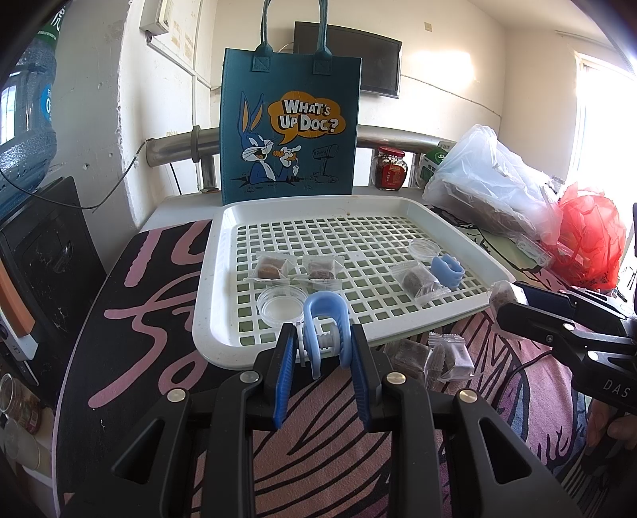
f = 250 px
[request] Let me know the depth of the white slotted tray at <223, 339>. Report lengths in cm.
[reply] 15.0 cm
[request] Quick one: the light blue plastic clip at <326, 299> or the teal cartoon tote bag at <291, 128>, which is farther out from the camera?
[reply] The teal cartoon tote bag
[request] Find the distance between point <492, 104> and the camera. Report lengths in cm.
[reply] 151.8 cm
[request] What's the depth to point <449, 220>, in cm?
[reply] 41.5 cm
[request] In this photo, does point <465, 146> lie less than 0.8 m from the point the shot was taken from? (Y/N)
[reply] Y
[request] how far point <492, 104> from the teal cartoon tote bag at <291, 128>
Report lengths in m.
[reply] 2.440 m
